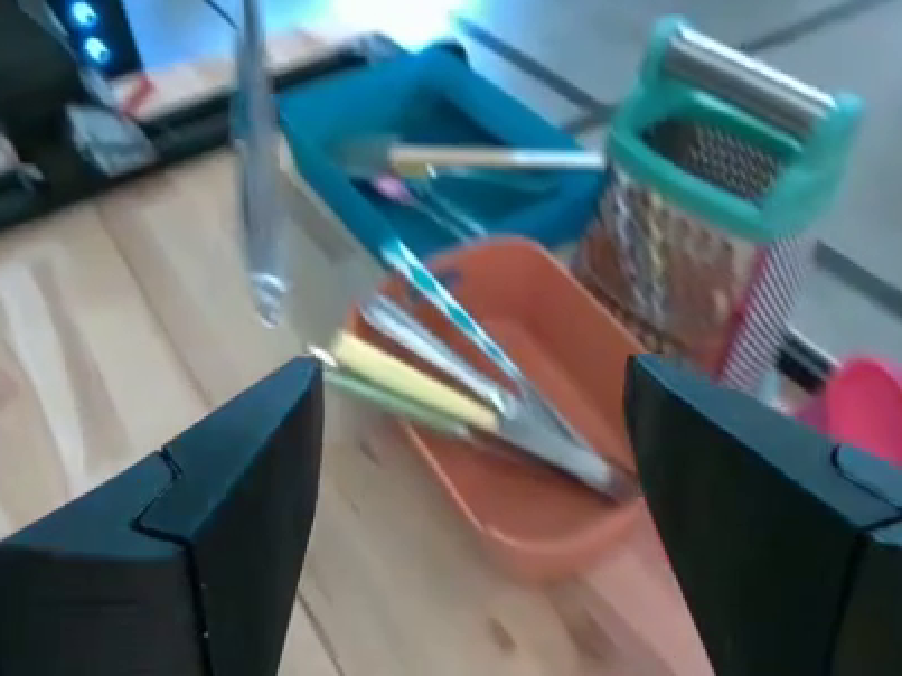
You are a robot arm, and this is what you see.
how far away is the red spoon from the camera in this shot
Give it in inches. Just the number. 16.4
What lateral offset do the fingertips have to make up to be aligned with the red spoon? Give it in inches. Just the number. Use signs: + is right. 9.8
